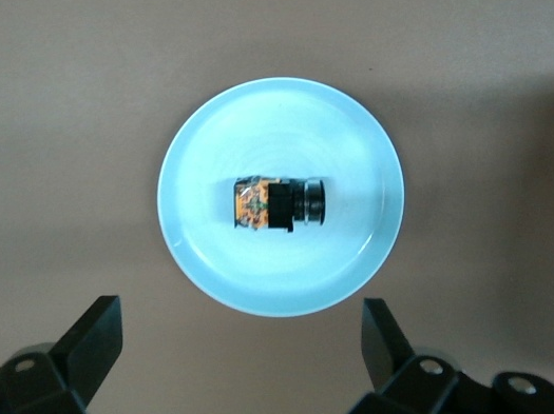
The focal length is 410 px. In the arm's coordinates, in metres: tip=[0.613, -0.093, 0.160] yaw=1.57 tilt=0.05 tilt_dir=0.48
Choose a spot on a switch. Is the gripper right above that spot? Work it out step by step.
Switch: at (279, 204)
Going straight down, the gripper lands at: (249, 226)
Error right in the image ≈ 0.022 m
Error up in the image ≈ 0.016 m
Image right, in the arm's axes = (cos(yaw), sin(yaw)) = (cos(1.57), sin(1.57)) = (0.001, 1.000)
Image up, in the arm's axes = (-sin(yaw), cos(yaw)) = (-1.000, 0.001)
Move = error right × image right + error up × image up = 0.022 × (0.001, 1.000) + 0.016 × (-1.000, 0.001) = (-0.016, 0.022) m
New position = tip + move = (0.613, -0.093) + (-0.016, 0.022) = (0.597, -0.071) m
Distance to move = √((-0.016)² + 0.022²) = 0.027 m
Lined up (within 0.02 m)? 0.027 ≥ 0.02, so no
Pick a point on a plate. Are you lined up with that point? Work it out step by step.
Plate: at (243, 123)
Going straight down, the gripper lands at: (249, 226)
Error right in the image ≈ -0.003 m
Error up in the image ≈ 0.074 m
Image right, in the arm's axes = (cos(yaw), sin(yaw)) = (cos(1.57), sin(1.57)) = (0.001, 1.000)
Image up, in the arm's axes = (-sin(yaw), cos(yaw)) = (-1.000, 0.001)
Move = error right × image right + error up × image up = -0.003 × (0.001, 1.000) + 0.074 × (-1.000, 0.001) = (-0.074, -0.003) m
New position = tip + move = (0.613, -0.093) + (-0.074, -0.003) = (0.539, -0.096) m
Distance to move = √((-0.074)² + (-0.003)²) = 0.074 m
Lined up (within 0.02 m)? 0.074 ≥ 0.02, so no
